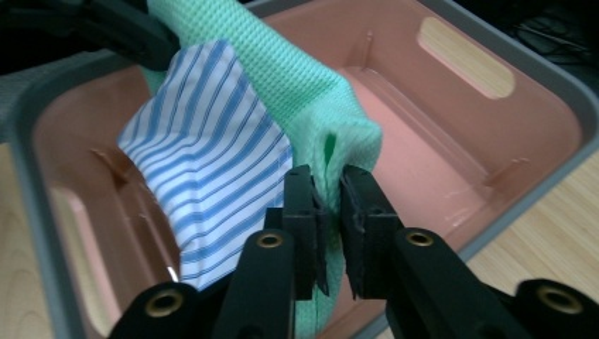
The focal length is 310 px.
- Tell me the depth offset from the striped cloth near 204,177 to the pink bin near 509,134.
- 85 mm
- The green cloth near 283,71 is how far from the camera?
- 118 mm
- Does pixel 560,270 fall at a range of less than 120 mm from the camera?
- No
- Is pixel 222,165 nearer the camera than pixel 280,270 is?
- No
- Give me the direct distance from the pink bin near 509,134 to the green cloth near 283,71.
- 177 mm
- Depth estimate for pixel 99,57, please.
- 172 mm
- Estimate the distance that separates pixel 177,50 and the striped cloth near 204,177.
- 52 mm
